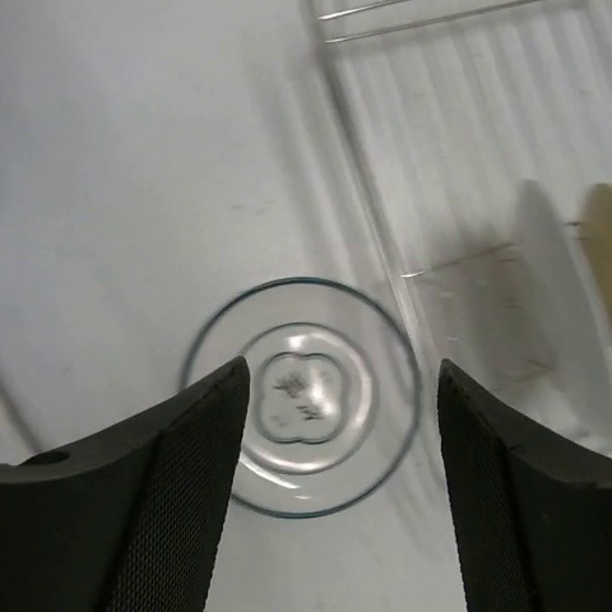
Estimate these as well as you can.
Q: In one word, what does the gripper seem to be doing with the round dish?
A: Grasping
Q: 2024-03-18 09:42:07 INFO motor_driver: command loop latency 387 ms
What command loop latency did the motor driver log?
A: 387 ms
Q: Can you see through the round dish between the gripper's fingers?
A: Yes, the round dish is see-through.
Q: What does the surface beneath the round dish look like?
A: It is a plain, smooth, whitish surface.
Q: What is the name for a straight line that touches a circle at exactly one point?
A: It is called a tangent.
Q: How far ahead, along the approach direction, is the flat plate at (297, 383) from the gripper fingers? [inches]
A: Approx. 4.9 inches
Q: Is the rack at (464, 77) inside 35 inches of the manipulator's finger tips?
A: Yes
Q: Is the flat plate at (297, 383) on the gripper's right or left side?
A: Left
